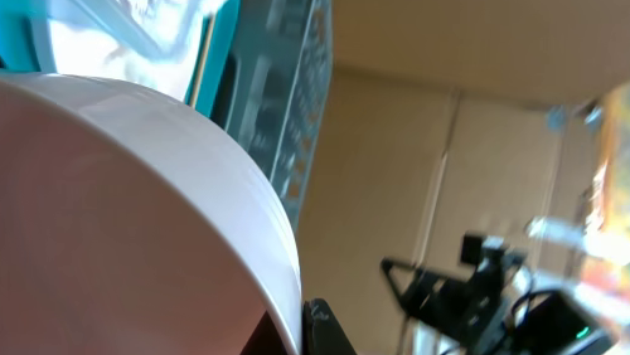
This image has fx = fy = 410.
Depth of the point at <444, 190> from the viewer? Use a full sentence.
From where the picture was taken, the point at <444, 190> is about 119.3 centimeters away.
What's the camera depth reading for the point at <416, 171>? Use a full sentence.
The picture puts the point at <416, 171> at a depth of 119.2 centimeters.
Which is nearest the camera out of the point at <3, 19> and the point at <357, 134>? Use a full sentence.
Of the two, the point at <3, 19> and the point at <357, 134>, the one nearest the camera is the point at <3, 19>.
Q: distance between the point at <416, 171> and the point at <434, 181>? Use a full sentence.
The distance separating the point at <416, 171> and the point at <434, 181> is roughly 5.8 centimeters.
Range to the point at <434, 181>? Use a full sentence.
Along the camera's viewing axis, the point at <434, 181> is 119.3 centimeters out.
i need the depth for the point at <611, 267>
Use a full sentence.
The distance between the lens and the point at <611, 267> is 121.2 centimeters.
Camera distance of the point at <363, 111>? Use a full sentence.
Relative to the camera, the point at <363, 111> sits at a depth of 119.6 centimeters.
